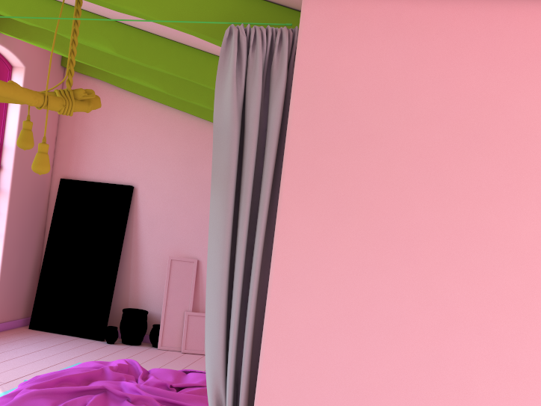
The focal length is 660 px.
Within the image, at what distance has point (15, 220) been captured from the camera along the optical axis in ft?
29.1

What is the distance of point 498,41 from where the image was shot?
286 cm

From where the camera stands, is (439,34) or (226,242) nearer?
(439,34)

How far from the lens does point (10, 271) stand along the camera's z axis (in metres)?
8.88

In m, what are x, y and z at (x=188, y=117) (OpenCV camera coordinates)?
(-1.17, -1.22, 9.40)

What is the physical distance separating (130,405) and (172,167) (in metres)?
5.02

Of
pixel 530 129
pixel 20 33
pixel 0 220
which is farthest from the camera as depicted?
pixel 0 220

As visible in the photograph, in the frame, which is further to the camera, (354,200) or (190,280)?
(190,280)

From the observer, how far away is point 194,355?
8886 millimetres

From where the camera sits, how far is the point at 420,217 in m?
2.87

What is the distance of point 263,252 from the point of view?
10.5 ft

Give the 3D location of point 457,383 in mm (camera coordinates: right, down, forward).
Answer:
(780, 756, 2807)

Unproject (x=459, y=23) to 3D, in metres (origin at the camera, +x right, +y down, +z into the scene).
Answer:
(0.80, -0.76, 2.89)

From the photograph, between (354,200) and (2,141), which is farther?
(2,141)

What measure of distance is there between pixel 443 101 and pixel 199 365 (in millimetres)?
6184

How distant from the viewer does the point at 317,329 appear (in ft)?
9.58

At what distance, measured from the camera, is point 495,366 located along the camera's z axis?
279 centimetres

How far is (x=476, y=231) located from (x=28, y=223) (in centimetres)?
769

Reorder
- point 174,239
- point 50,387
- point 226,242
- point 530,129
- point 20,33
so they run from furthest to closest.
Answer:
point 174,239 > point 20,33 > point 50,387 > point 226,242 > point 530,129

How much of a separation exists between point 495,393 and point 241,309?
118 centimetres

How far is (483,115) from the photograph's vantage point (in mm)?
2852

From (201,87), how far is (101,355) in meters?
3.55

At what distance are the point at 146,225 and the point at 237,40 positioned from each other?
6.61 metres
